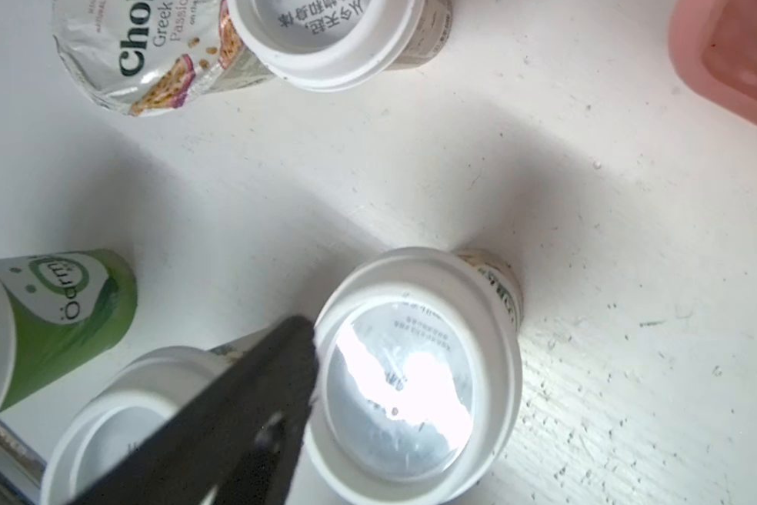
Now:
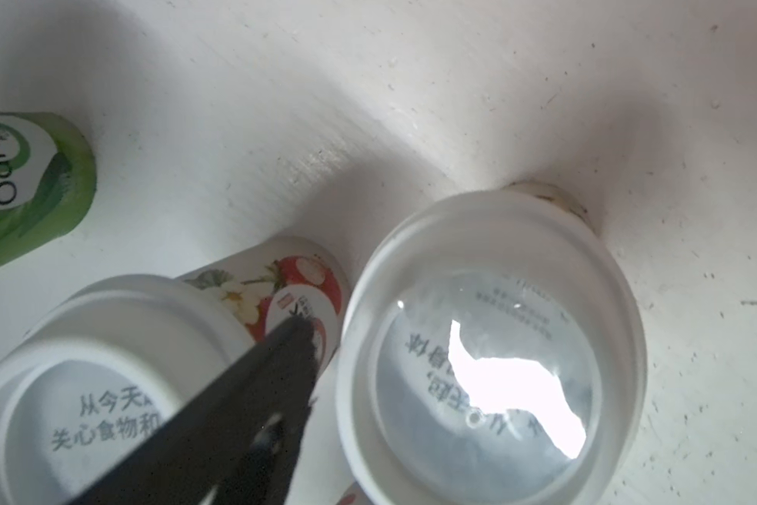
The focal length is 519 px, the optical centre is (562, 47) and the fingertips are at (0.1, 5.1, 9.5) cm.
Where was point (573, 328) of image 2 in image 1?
[458, 338]
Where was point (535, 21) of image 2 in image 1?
[457, 122]
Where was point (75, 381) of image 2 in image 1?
[126, 430]
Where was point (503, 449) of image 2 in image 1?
[416, 436]
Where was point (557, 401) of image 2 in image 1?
[452, 394]
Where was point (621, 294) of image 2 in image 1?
[492, 308]
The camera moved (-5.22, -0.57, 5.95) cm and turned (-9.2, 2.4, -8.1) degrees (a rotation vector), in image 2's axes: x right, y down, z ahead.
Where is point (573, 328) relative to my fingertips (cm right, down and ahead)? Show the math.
In image 1: (458, 338)
Lens distortion: small
With the camera's turn undone = (458, 338) rotated by (9.2, -2.4, 8.1) degrees = (411, 222)
Shift in x = 411 - 573 = -162 px
Pixels from centre = 411 - 562 = -151 px
Depth = (focal length · move right - pixels from centre · move ahead) / shift = (519 · (-5.22) - (-151) · 5.95) / (-162) = (-2709.18 - (-898.45)) / (-162) = -1810.73 / (-162) = 11.2 cm
Right of the camera ≈ 0.2 cm
Down from the camera ≈ 5.7 cm
From the fingertips = (right, down, depth) - fingertips = (0.2, 5.7, 11.2) - (0.1, 5.1, 9.5) = (0.1, 0.6, 1.7) cm
If I closed now, would that point be between the fingertips? maybe
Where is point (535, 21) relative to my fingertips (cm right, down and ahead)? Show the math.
In image 1: (457, 122)
Lens distortion: small
With the camera's turn undone = (457, 122) rotated by (9.2, -2.4, 8.1) degrees = (431, 22)
Shift in x = 431 - 535 = -104 px
Pixels from centre = 431 - 562 = -131 px
Depth = (focal length · move right - pixels from centre · move ahead) / shift = (519 · (-5.22) - (-131) · 5.95) / (-104) = (-2709.18 - (-779.45)) / (-104) = -1929.73 / (-104) = 18.6 cm
Right of the camera = (x - centre x) · depth / focal length = (535 - 562) · 18.6 / 519 = -1.0 cm
Down from the camera = (y - centre y) · depth / focal length = (21 - 47) · 18.6 / 519 = -0.9 cm
From the fingertips = (right, down, depth) - fingertips = (-1.0, -0.9, 18.6) - (0.1, 5.1, 9.5) = (-1.1, -6.0, 9.1) cm
If I closed now, would that point be between the fingertips? no
